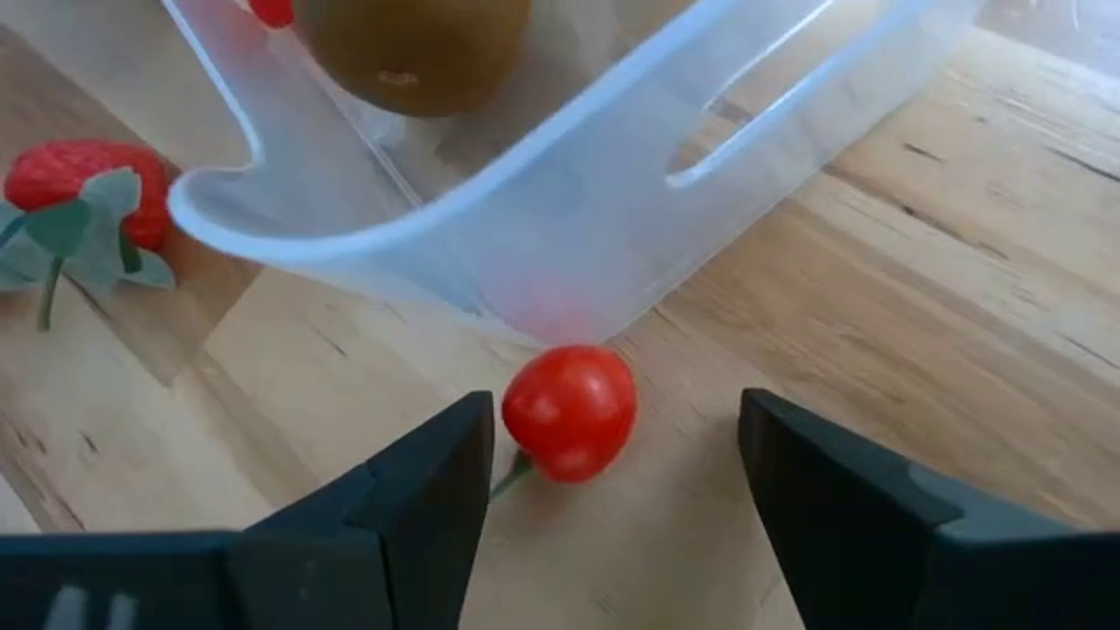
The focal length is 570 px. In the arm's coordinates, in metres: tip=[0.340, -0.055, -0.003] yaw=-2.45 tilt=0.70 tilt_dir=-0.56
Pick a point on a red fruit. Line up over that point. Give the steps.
Red fruit: pixel (569, 403)
Spot straight below the gripper: (625, 411)
Error right in the picture ≈ -0.007 m
Error up in the picture ≈ -0.001 m
Picture right, in the arm's axes = (cos(yaw), sin(yaw)) = (cos(-2.45), sin(-2.45)) = (-0.770, -0.638)
Picture up, in the arm's axes = (-sin(yaw), cos(yaw)) = (0.638, -0.770)
Move = error right · picture right + error up · picture up = -0.007 · (-0.770, -0.638) + (-0.001) · (0.638, -0.770) = (0.005, 0.005) m
Goal = tip + move = (0.340, -0.055) + (0.005, 0.005) = (0.345, -0.050) m
Length of the move = √(0.005² + 0.005²) = 0.007 m
Lined up before moving (within 0.02 m)? 0.007 < 0.02, so yes
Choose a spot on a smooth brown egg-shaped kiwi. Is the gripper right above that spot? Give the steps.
Smooth brown egg-shaped kiwi: pixel (417, 55)
Spot straight below the gripper: (625, 411)
Error right in the picture ≈ -0.032 m
Error up in the picture ≈ 0.062 m
Picture right, in the arm's axes = (cos(yaw), sin(yaw)) = (cos(-2.45), sin(-2.45)) = (-0.770, -0.638)
Picture up, in the arm's axes = (-sin(yaw), cos(yaw)) = (0.638, -0.770)
Move = error right · picture right + error up · picture up = -0.032 · (-0.770, -0.638) + 0.062 · (0.638, -0.770) = (0.064, -0.027) m
Goal = tip + move = (0.340, -0.055) + (0.064, -0.027) = (0.404, -0.082) m
Length of the move = √(0.064² + (-0.027)²) = 0.069 m
Lined up (within 0.02 m)? 0.069 ≥ 0.02, so no
